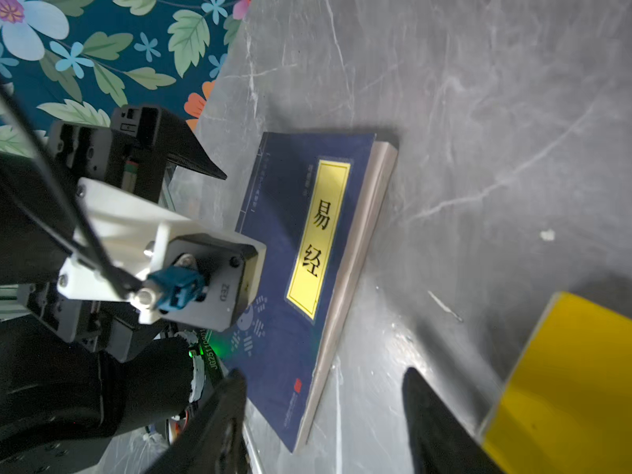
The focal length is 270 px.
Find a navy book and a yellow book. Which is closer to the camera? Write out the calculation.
Navy book: pixel (317, 185), depth ≈ 17.7 cm
Yellow book: pixel (588, 413), depth ≈ 8.2 cm
Comparison: 8.2 < 17.7
Closer to the camera: yellow book
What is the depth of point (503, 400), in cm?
9.5
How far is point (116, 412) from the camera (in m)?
0.18
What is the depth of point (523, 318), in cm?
11.2
